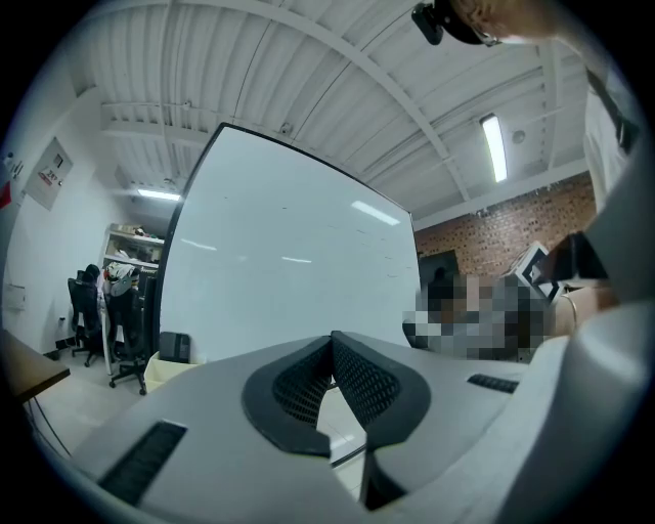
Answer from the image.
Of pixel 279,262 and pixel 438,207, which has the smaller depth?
It's pixel 279,262.
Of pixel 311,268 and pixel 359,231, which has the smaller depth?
It's pixel 311,268.
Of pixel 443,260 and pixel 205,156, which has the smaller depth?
It's pixel 205,156.
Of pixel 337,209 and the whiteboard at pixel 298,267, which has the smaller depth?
It's the whiteboard at pixel 298,267.
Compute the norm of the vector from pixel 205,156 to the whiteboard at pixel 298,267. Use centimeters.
Roughly 45cm.
